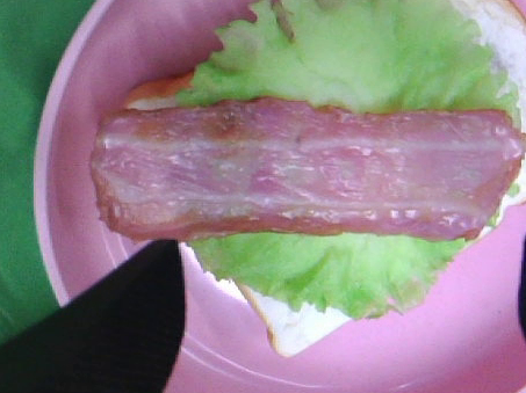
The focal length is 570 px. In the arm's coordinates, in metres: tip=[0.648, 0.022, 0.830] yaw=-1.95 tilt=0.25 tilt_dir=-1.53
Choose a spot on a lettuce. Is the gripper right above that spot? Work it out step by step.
Lettuce: pixel (383, 45)
Where the gripper would land: (300, 173)
Gap right in the image ≈ 0.028 m
Gap up in the image ≈ 0.039 m
Image right, in the arm's axes = (cos(yaw), sin(yaw)) = (cos(-1.95), sin(-1.95)) = (-0.370, -0.929)
Image up, in the arm's axes = (-sin(yaw), cos(yaw)) = (0.929, -0.370)
Move = gap right · image right + gap up · image up = 0.028 · (-0.370, -0.929) + 0.039 · (0.929, -0.370) = (0.026, -0.040) m
New position = tip + move = (0.648, 0.022) + (0.026, -0.040) = (0.674, -0.018) m
Length of the move = √(0.026² + (-0.040)²) = 0.048 m
Lined up (within 0.02 m)? 0.048 ≥ 0.02, so no
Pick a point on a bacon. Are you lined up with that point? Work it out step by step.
Bacon: pixel (263, 165)
Where the gripper would land: (300, 173)
Gap right in the image ≈ -0.011 m
Gap up in the image ≈ 0.004 m
Image right, in the arm's axes = (cos(yaw), sin(yaw)) = (cos(-1.95), sin(-1.95)) = (-0.370, -0.929)
Image up, in the arm's axes = (-sin(yaw), cos(yaw)) = (0.929, -0.370)
Move = gap right · image right + gap up · image up = -0.011 · (-0.370, -0.929) + 0.004 · (0.929, -0.370) = (0.008, 0.009) m
New position = tip + move = (0.648, 0.022) + (0.008, 0.009) = (0.656, 0.031) m
Length of the move = √(0.008² + 0.009²) = 0.012 m
Lined up (within 0.02 m)? 0.012 < 0.02, so yes
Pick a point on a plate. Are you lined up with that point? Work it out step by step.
Plate: pixel (446, 364)
Where the gripper would land: (300, 173)
Gap right in the image ≈ 0.063 m
Gap up in the image ≈ -0.092 m
Image right, in the arm's axes = (cos(yaw), sin(yaw)) = (cos(-1.95), sin(-1.95)) = (-0.370, -0.929)
Image up, in the arm's axes = (-sin(yaw), cos(yaw)) = (0.929, -0.370)
Move = gap right · image right + gap up · image up = 0.063 · (-0.370, -0.929) + (-0.092) · (0.929, -0.370) = (-0.109, -0.024) m
New position = tip + move = (0.648, 0.022) + (-0.109, -0.024) = (0.539, -0.002) m
Length of the move = √((-0.109)² + (-0.024)²) = 0.112 m
Lined up (within 0.02 m)? 0.112 ≥ 0.02, so no
